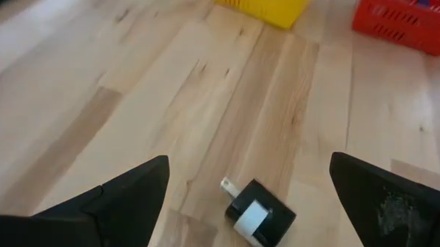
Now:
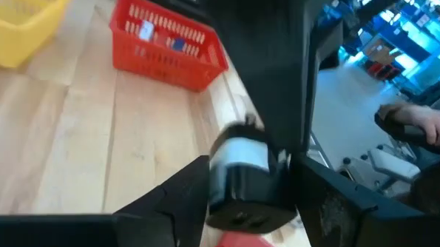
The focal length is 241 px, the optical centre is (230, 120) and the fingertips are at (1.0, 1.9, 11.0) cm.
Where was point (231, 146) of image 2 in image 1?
out of view
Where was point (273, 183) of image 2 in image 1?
out of view
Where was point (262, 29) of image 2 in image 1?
out of view
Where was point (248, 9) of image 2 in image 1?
out of view
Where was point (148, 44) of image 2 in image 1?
[393, 2]
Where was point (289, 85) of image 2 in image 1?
out of view
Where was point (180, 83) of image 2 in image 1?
[414, 44]
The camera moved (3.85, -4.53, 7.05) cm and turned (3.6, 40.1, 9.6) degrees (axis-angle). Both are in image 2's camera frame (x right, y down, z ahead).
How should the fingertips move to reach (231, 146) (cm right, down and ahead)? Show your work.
Same point in image 1: out of view, so can't triangulate
Depth ≈ 9.9 cm
Right of the camera = (x − centre x) × depth ÷ focal length = (231 − 230) × 9.9 ÷ 241 = 0.0 cm
Down from the camera = (y − centre y) × depth ÷ focal length = (146 − 120) × 9.9 ÷ 241 = 1.1 cm
From the fingertips = (right, down, depth) − fingertips = (0.0, 1.1, 9.9) − (1.0, 1.9, 11.0) = (-1.0, -0.8, -1.1) cm
Between the fingers? maybe
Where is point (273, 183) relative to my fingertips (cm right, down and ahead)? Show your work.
Same point in image 1: out of view, so can't triangulate
Depth ≈ 9.3 cm
Right of the camera = (x − centre x) × depth ÷ focal length = (273 − 230) × 9.3 ÷ 241 = 1.7 cm
Down from the camera = (y − centre y) × depth ÷ focal length = (183 − 120) × 9.3 ÷ 241 = 2.4 cm
From the fingertips = (right, down, depth) − fingertips = (1.7, 2.4, 9.3) − (1.0, 1.9, 11.0) = (0.7, 0.5, -1.7) cm
Between the fingers? yes
